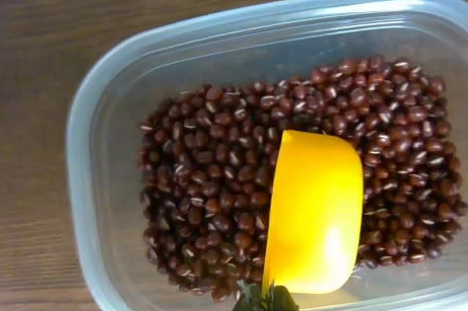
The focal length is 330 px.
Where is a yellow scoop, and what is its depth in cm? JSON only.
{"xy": [317, 200], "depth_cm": 11.2}
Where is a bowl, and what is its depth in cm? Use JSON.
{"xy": [260, 43], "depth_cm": 12.6}
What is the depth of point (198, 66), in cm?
13.2
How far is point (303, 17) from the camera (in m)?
0.116
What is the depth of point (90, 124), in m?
0.117
